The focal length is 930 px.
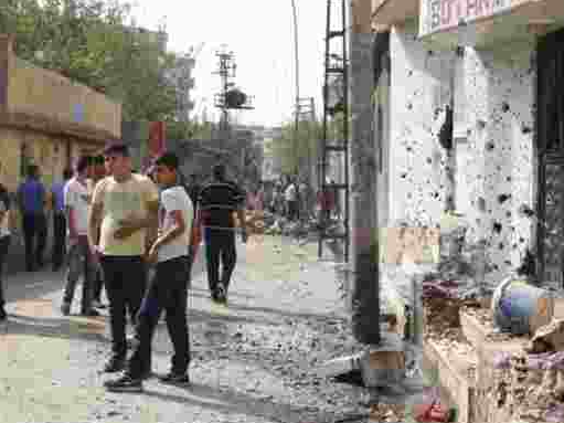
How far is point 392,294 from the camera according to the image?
11682 millimetres

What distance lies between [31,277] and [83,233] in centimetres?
514

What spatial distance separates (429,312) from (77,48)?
107 feet

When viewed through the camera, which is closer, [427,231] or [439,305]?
[439,305]

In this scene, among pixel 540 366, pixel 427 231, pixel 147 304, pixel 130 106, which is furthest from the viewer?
pixel 130 106

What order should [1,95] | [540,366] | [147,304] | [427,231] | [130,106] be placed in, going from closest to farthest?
[540,366], [147,304], [427,231], [1,95], [130,106]

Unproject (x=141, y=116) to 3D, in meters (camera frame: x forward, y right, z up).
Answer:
(42.53, -6.38, 4.33)

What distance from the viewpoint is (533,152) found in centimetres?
916

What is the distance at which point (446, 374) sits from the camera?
7424 millimetres

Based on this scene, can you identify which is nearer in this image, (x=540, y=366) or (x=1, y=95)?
(x=540, y=366)

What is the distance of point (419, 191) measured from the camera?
39.5ft

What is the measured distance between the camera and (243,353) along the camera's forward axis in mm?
8824

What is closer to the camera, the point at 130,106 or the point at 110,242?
the point at 110,242

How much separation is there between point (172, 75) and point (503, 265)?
40.7 m

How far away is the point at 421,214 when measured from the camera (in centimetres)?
1201

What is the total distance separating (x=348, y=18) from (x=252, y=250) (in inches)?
554

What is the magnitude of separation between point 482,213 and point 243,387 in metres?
3.63

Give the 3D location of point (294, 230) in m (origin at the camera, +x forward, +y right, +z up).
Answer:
(30.52, 0.40, -0.61)

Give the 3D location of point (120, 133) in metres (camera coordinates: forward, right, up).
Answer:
(29.36, -5.06, 2.46)

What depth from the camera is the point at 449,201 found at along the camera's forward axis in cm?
1160

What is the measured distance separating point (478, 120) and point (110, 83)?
31888 millimetres

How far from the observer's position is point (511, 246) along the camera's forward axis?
9531 millimetres

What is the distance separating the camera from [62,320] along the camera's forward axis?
9.94m
